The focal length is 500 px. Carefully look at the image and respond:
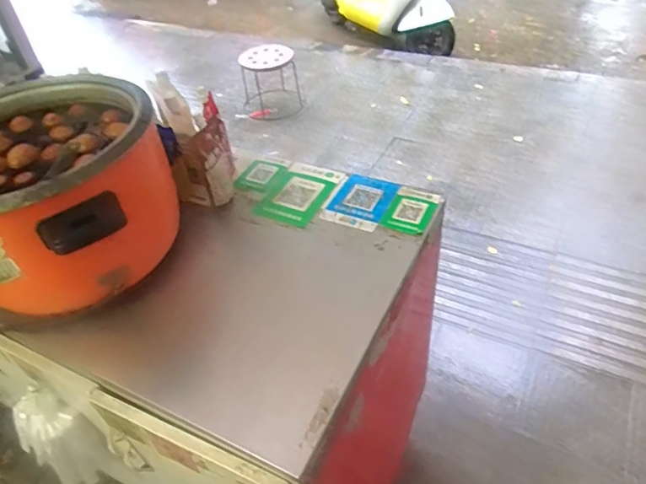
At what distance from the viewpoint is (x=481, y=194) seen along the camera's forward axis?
2405 millimetres

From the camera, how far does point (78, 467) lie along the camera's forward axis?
3.070 feet

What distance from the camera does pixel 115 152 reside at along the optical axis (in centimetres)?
70.3

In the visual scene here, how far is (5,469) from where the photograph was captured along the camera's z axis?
1.569 metres

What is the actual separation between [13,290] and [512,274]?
1.744 meters

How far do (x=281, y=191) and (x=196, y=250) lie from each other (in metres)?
0.228

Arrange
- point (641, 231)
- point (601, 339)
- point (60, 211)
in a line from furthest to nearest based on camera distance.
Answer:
point (641, 231) → point (601, 339) → point (60, 211)

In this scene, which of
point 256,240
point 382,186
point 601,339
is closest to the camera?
point 256,240

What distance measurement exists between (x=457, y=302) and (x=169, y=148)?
4.239 ft

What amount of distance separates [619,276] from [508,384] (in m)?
0.730

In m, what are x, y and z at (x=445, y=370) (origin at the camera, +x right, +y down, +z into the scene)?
(0.411, 0.431, 1.665)

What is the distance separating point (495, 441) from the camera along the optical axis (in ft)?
4.723

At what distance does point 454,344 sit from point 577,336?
1.457 ft

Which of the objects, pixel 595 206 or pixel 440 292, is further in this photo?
pixel 595 206

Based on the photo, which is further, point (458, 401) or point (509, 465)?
point (458, 401)

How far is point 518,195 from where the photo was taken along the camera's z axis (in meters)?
2.364

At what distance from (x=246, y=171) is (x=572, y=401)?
1.275 metres

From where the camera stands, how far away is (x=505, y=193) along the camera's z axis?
7.846 ft

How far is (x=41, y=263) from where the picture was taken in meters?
0.771

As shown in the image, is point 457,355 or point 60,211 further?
point 457,355

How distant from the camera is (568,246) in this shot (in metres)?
2.070

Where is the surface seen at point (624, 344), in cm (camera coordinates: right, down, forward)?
(104.5, 35.5, 172.1)

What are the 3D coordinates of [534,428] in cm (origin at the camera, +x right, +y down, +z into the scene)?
(64.3, 56.9, 151.3)
